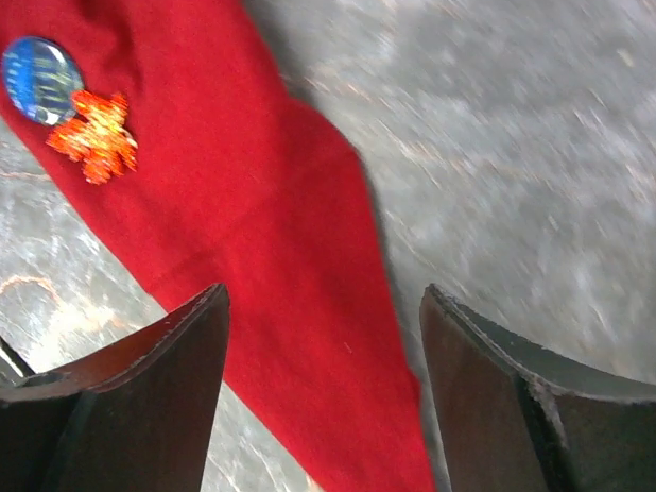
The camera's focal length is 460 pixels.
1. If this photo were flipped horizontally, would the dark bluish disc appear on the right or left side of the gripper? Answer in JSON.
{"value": "right"}
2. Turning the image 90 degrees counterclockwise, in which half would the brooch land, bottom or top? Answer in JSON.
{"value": "bottom"}
